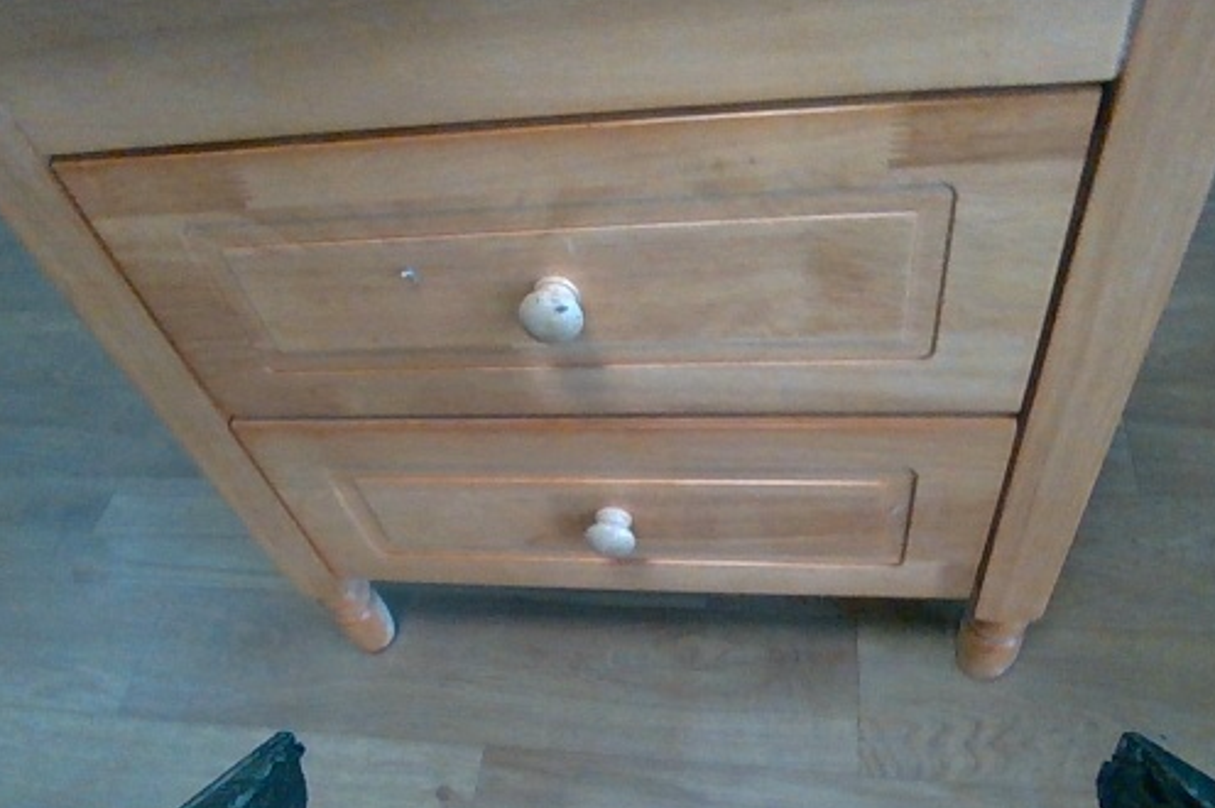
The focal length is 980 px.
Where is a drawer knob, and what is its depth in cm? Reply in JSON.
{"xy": [549, 312], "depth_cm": 36.6}
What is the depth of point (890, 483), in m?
0.450
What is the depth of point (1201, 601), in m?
0.613
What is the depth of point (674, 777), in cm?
60.6
